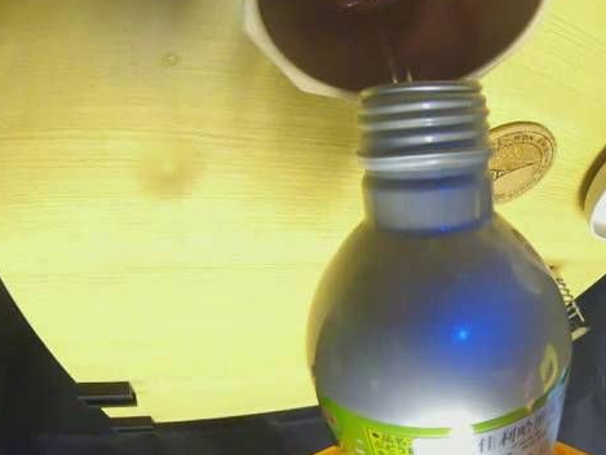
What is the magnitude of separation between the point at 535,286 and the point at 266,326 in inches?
14.81

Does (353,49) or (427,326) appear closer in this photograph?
(427,326)

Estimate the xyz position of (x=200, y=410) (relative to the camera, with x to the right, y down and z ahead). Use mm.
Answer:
(-179, 305, 588)

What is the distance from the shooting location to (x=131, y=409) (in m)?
0.55

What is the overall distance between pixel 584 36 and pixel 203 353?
47.6 cm

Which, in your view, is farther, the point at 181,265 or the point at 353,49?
the point at 181,265

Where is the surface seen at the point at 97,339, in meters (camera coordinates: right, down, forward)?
(-0.218, 0.114, 0.380)

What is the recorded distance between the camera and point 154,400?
525 millimetres

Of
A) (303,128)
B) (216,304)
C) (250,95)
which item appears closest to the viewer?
(250,95)

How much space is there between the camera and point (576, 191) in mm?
336

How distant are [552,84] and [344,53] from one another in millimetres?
185

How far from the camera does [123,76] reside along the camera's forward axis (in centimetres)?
19.6

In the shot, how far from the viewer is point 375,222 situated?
8.5cm

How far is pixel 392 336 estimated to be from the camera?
0.231 ft

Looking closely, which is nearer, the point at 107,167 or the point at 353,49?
the point at 353,49

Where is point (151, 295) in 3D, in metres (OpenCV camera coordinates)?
(-0.132, 0.059, 0.342)

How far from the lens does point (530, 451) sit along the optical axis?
2.79 inches

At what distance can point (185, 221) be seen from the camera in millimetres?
286

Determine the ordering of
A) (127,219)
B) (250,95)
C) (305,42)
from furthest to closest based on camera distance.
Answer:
(127,219), (250,95), (305,42)

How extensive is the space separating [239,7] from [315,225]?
0.19 metres

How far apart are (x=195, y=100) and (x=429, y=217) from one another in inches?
7.18

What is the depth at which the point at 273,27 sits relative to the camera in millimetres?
103

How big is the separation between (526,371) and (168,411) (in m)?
0.63
